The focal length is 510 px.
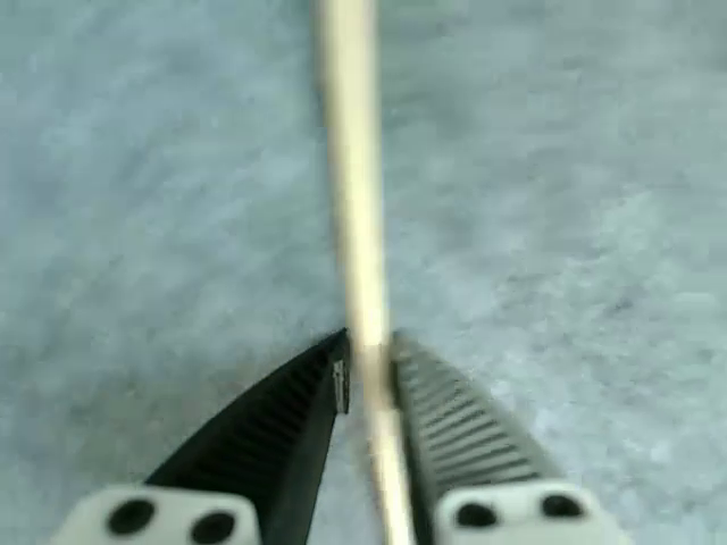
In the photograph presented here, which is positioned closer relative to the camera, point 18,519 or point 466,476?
point 466,476

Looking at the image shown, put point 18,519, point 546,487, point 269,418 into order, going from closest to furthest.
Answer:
point 546,487, point 269,418, point 18,519

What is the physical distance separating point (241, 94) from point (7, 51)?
2.12 inches

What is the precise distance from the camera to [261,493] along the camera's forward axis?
83 mm

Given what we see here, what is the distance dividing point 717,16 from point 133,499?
14.5 cm

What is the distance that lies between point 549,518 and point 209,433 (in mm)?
59

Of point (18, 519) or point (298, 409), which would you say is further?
point (18, 519)

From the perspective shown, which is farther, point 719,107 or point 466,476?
point 719,107

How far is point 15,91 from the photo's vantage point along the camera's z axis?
0.396 feet

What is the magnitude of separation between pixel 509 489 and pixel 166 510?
0.05m

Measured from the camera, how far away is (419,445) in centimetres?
9.2

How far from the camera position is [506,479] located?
8.2 cm

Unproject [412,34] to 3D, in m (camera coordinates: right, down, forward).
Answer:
(0.011, -0.053, 0.115)

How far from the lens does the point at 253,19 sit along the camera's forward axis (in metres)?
0.11

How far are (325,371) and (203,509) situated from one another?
4.7 centimetres

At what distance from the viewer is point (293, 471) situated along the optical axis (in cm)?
9.1

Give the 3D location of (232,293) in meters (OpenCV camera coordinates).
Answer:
(-0.036, 0.006, 0.140)

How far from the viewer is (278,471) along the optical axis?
8.9cm

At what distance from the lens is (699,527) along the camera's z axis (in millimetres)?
161

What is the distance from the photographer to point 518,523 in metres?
0.07

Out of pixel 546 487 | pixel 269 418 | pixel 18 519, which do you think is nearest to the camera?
pixel 546 487

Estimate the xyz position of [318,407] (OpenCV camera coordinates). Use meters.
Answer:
(-0.009, 0.028, 0.108)

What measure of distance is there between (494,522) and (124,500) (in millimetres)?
54
